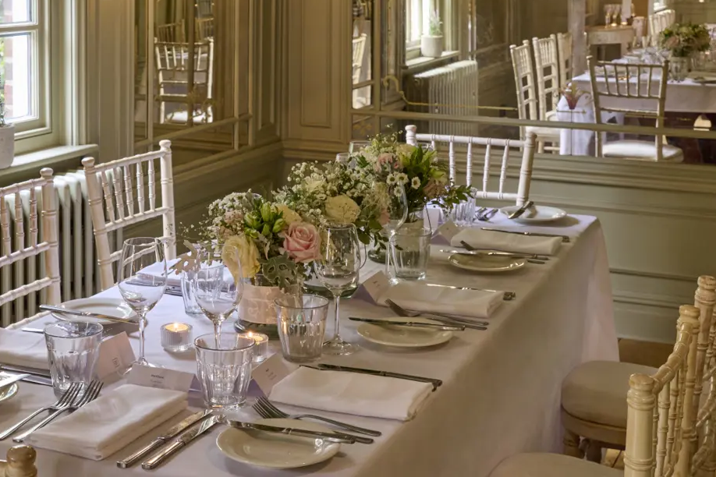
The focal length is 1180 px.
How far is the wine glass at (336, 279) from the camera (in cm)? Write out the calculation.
Opposite edges: (338, 225), (338, 354)
Physical size across the view ≈ 26.4 cm
Size in pixels = 354 - 225 = 129 px
Depth = focal length × physical size / size in pixels = 1180 × 26.4 / 129 = 241.5 cm
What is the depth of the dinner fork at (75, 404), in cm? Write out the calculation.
Opposite edges: (17, 442), (104, 383)
Physical size across the view ≈ 17.9 cm
Size in pixels = √((104 - 17)² + (442 - 383)²) = 105 px
Depth = focal length × physical size / size in pixels = 1180 × 17.9 / 105 = 201.2 cm
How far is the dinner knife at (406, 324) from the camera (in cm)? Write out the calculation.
Opposite edges: (349, 319), (464, 328)
Physical size across the view ≈ 23.8 cm
Size in pixels = √((464 - 349)² + (328 - 319)²) = 115 px
Depth = focal length × physical size / size in pixels = 1180 × 23.8 / 115 = 244.2 cm
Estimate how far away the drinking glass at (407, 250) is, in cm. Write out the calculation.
Opposite edges: (416, 221), (415, 280)
Physical size across the view ≈ 14.5 cm
Size in pixels = √((416 - 415)² + (280 - 221)²) = 59 px
Depth = focal length × physical size / size in pixels = 1180 × 14.5 / 59 = 290.0 cm
